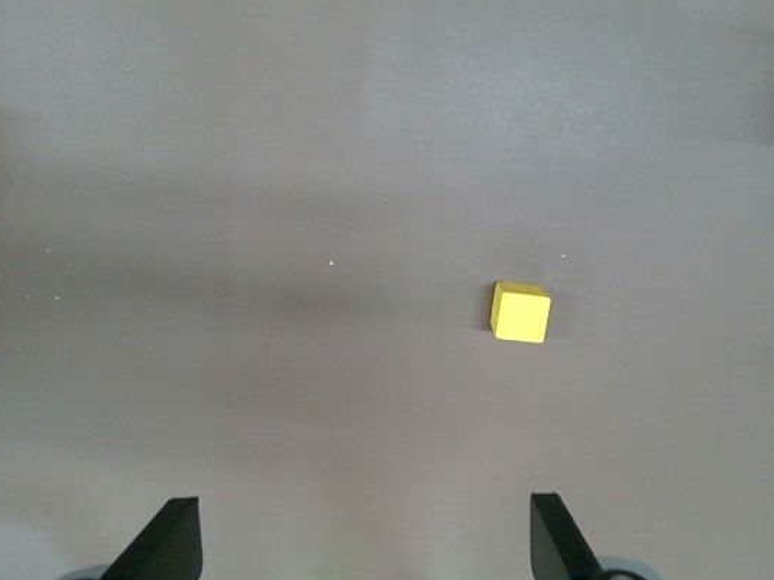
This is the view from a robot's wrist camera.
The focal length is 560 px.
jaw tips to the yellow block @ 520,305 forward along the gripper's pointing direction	40.1 cm
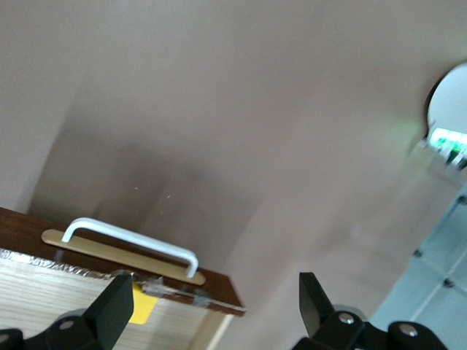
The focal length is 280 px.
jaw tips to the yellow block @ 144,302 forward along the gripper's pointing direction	16.6 cm
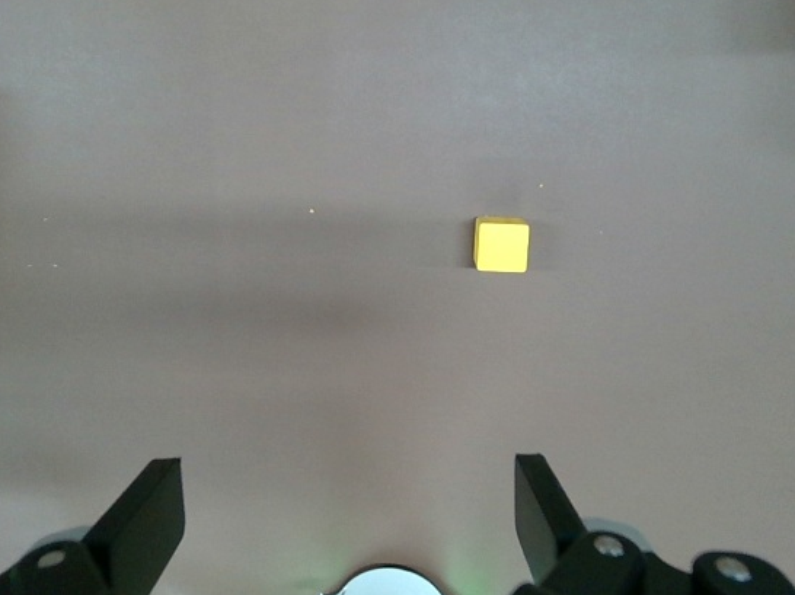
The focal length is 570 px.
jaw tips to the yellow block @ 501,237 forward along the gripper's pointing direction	40.8 cm
